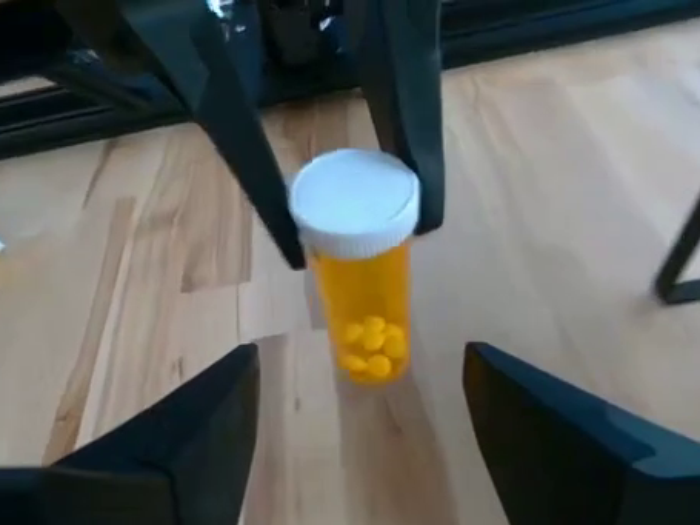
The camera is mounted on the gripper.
[request] What lateral offset separates the yellow-orange medicine bottle near [354, 191] from the gripper's fingertips, in millimetres? Count right as positive.
[reply] -4
[request] How much further along its pointing direction must the tool tip go to reach the level of the yellow-orange medicine bottle near [354, 191], in millimetres?
[reply] 8
